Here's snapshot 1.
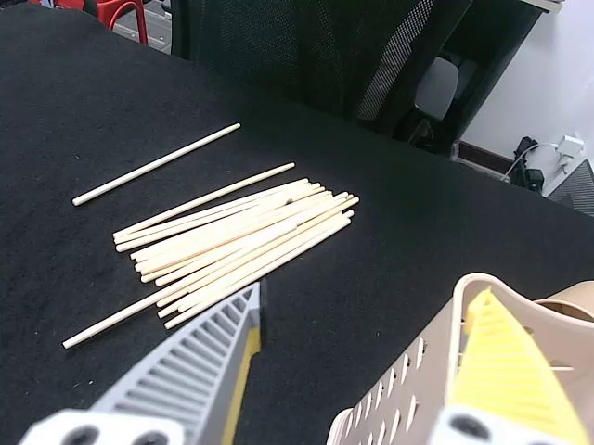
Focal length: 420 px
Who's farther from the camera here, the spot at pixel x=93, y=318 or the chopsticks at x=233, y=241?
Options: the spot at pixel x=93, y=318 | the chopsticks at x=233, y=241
the chopsticks at x=233, y=241
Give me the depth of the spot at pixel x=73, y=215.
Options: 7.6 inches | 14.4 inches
14.4 inches
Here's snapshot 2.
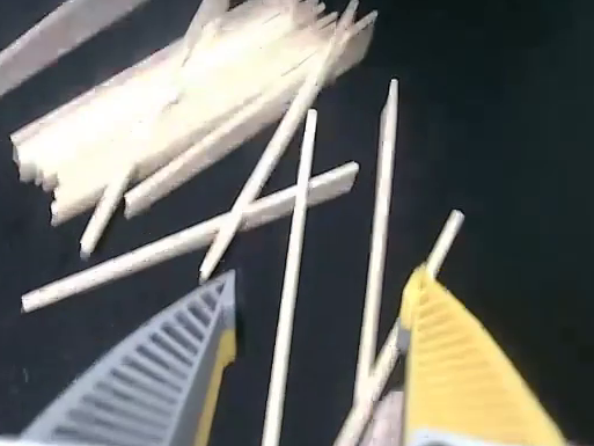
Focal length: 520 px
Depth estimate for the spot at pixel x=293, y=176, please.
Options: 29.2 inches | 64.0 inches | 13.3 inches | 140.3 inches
13.3 inches
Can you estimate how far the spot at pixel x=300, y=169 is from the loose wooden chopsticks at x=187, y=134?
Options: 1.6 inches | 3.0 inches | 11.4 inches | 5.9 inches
3.0 inches
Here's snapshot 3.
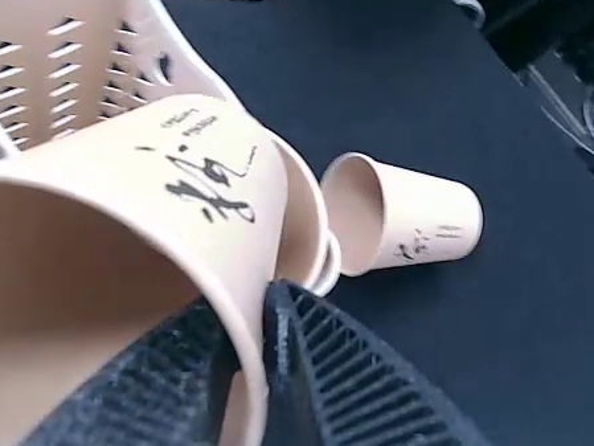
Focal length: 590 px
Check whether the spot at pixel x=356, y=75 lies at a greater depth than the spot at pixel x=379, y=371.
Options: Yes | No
Yes
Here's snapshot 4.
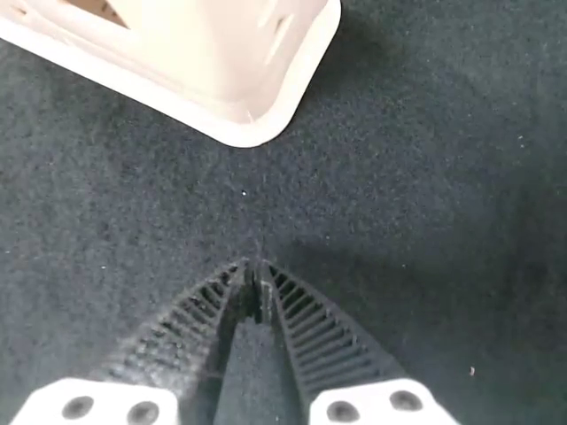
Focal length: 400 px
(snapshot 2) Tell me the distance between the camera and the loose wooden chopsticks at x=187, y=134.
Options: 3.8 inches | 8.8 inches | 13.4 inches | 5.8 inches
13.4 inches
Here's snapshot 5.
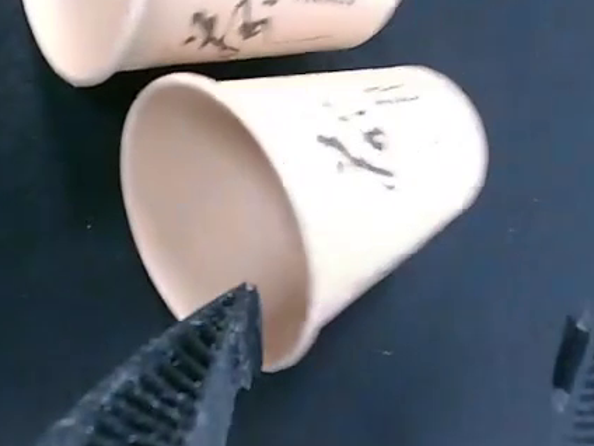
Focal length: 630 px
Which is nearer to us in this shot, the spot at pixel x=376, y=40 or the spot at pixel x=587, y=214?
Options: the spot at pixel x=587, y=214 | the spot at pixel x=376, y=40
the spot at pixel x=376, y=40
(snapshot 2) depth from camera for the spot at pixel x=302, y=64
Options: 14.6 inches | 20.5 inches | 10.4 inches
14.6 inches
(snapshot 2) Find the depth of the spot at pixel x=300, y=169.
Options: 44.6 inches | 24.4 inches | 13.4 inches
13.4 inches
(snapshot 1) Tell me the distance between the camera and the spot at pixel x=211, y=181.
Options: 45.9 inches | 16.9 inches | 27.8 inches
16.9 inches
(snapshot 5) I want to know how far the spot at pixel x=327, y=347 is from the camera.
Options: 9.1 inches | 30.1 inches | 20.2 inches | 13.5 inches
9.1 inches
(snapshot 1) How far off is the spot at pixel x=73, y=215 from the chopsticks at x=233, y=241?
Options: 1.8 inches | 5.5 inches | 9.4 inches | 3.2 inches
5.5 inches
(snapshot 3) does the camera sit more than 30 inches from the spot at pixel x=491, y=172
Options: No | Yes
No
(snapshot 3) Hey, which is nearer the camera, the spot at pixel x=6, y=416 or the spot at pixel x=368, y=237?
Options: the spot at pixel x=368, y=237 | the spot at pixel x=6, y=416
the spot at pixel x=6, y=416
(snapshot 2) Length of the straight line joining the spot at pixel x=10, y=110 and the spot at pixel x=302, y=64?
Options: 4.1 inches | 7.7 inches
7.7 inches
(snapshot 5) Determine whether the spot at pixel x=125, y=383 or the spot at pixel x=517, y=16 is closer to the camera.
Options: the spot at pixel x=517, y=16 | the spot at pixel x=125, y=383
the spot at pixel x=125, y=383
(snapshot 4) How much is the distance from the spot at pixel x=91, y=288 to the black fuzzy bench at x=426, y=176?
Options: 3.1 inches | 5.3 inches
5.3 inches
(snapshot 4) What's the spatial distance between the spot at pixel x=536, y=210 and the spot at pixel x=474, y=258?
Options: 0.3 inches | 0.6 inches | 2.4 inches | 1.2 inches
1.2 inches
